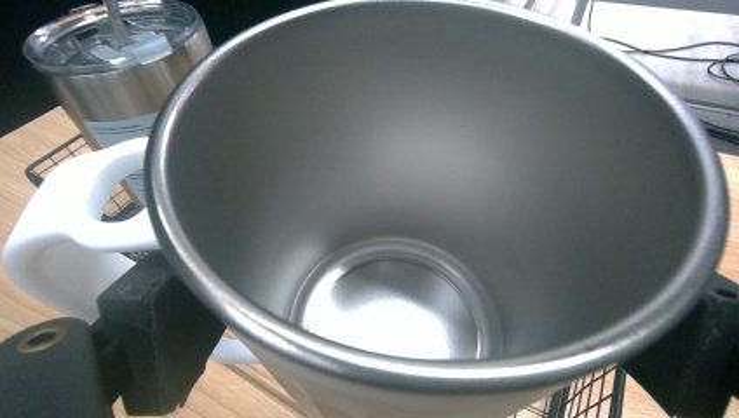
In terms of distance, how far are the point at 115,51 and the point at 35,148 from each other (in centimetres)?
34.1

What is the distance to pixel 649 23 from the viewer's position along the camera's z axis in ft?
5.999

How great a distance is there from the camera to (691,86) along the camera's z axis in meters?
1.469

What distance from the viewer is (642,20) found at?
1.860 metres

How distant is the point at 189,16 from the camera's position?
0.697ft

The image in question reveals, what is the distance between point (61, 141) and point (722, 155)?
0.673 m

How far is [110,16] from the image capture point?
186 millimetres

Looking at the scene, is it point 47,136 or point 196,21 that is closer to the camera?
point 196,21

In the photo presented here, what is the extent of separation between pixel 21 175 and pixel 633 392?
1.858 ft

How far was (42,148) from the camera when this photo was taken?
0.422m

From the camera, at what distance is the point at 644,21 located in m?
1.841

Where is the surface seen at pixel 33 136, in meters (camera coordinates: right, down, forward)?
(-0.391, -0.086, 0.439)

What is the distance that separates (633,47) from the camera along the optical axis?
1.689 m

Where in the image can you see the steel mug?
[436,201]

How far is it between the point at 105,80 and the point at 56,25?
64mm

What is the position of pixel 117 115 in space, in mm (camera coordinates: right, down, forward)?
(-129, -49, 194)
